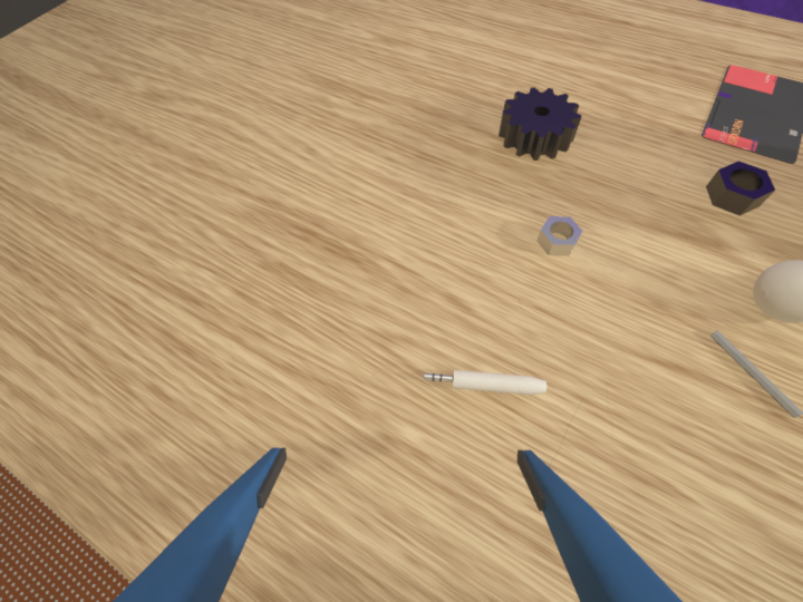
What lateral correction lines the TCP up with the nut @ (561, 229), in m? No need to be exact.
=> right by 0.09
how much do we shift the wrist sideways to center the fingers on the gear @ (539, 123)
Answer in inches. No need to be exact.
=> right by 3
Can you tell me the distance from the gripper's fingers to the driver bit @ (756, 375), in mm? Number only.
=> 166
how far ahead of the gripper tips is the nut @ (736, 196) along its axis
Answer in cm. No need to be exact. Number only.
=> 10
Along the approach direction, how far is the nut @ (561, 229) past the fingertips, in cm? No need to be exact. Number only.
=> 10
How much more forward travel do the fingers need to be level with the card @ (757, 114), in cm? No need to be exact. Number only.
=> 16
